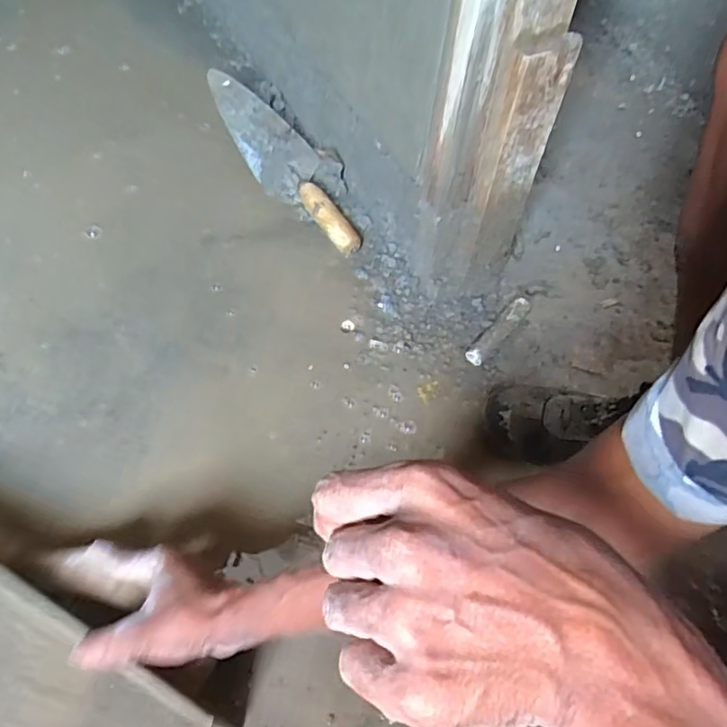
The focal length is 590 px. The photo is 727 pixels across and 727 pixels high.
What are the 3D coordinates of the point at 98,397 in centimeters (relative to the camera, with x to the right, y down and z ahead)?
(-30.8, 3.9, 68.3)

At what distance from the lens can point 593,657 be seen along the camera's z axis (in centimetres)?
17.4

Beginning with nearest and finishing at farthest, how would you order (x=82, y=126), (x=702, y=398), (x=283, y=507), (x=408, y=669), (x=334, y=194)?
(x=408, y=669) < (x=702, y=398) < (x=283, y=507) < (x=334, y=194) < (x=82, y=126)

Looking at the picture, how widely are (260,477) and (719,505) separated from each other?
45.8 cm

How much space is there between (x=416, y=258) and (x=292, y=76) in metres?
0.41

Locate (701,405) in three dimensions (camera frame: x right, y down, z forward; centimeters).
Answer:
(14.4, 1.8, 25.0)

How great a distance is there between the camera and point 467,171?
0.64m

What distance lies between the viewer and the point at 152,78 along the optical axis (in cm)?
105.0

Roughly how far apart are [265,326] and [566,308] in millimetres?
401

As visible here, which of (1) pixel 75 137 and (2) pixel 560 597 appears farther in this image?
(1) pixel 75 137

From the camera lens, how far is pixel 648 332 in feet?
2.58

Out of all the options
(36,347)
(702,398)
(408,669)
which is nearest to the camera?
(408,669)

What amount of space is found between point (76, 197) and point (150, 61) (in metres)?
0.37

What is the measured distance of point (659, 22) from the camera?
1151 millimetres

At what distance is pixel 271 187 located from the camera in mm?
900

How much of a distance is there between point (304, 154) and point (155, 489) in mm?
545

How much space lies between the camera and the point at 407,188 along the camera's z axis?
0.74 metres

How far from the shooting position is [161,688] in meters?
0.41

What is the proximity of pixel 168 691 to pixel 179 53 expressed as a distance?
1.09 meters

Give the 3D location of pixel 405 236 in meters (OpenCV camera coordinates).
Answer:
(0.056, -0.171, 0.791)

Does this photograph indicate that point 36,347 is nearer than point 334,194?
Yes

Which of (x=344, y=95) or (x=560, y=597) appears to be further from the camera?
(x=344, y=95)

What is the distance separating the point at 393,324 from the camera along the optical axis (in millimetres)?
752
